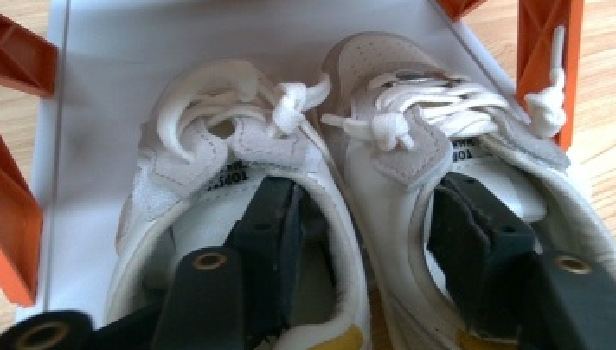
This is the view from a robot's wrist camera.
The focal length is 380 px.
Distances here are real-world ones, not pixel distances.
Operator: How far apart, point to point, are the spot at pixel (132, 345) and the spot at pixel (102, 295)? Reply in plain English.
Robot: They're about 9.7cm apart.
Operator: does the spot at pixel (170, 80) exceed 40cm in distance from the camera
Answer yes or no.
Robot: No
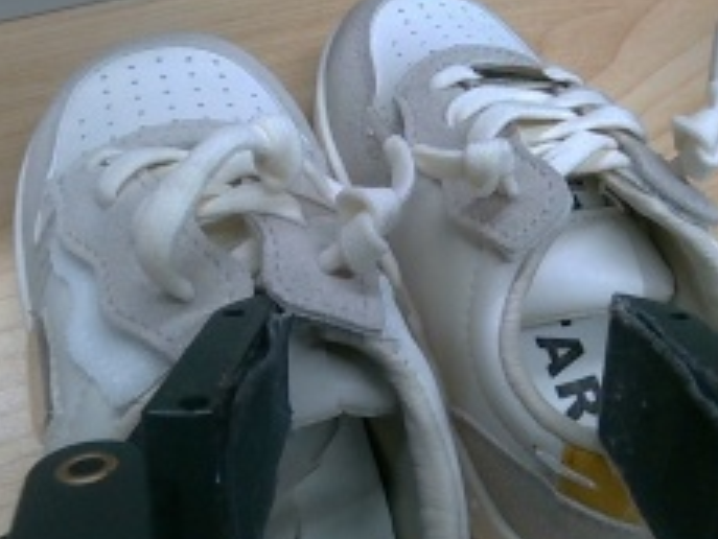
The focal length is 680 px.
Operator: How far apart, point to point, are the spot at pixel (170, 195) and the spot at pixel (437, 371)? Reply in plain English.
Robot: They're about 6.0cm apart.
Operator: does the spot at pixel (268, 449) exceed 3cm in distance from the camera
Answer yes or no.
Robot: Yes
